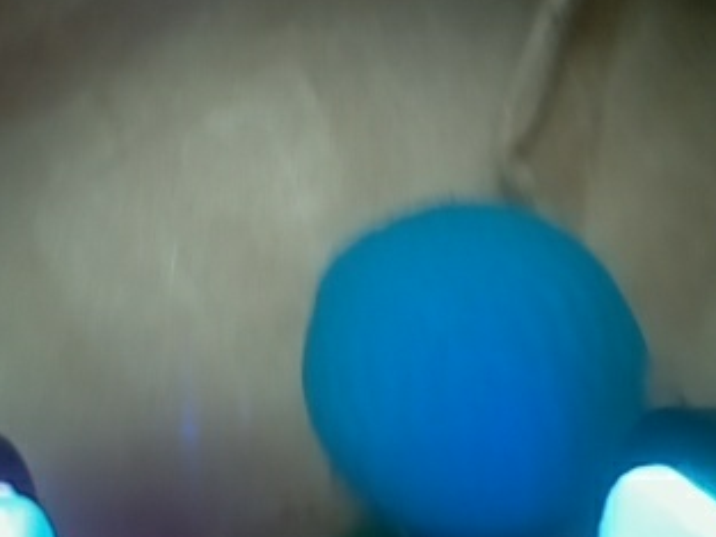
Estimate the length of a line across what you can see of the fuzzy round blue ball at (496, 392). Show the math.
True size ~ 3.6 cm
Endpoints: (332, 266), (588, 462)
Apparent size = sqrt((588 - 332)**2 + (462 - 266)**2) = 322 px
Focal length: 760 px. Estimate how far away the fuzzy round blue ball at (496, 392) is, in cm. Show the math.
Depth = focal length * true size / apparent size = 760 * 3.6 / 322 = 8.5 cm
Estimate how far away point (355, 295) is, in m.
0.09
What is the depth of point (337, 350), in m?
0.09
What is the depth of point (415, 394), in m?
0.08
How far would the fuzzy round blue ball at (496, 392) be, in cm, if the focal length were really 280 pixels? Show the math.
Depth = focal length * true size / apparent size = 280 * 3.6 / 322 = 3.1 cm
